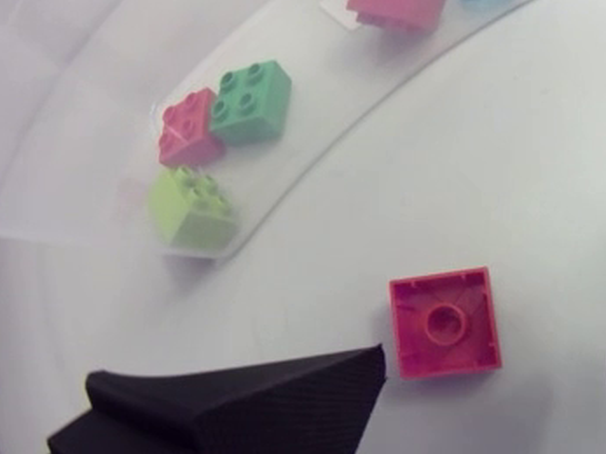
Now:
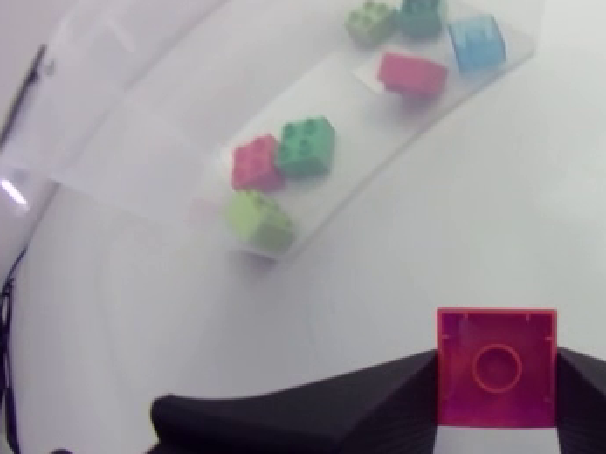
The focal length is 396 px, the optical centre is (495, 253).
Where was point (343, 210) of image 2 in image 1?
[299, 187]
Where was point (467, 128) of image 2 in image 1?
[469, 75]
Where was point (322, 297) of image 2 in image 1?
[274, 309]
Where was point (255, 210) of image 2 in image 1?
[181, 197]
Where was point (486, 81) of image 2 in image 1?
[496, 15]
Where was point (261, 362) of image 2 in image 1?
hidden
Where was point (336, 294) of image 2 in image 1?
[291, 305]
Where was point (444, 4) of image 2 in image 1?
out of view
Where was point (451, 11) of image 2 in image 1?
out of view
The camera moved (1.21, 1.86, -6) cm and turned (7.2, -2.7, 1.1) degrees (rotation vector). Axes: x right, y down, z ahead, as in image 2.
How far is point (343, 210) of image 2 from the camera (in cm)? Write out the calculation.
Same point in image 1: (299, 187)
Lens distortion: too large to triangulate
Depth by eye ≈ 22.1 cm
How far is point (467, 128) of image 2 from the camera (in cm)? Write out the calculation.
Same point in image 1: (469, 75)
Lens distortion: too large to triangulate
Depth by eye ≈ 23.1 cm
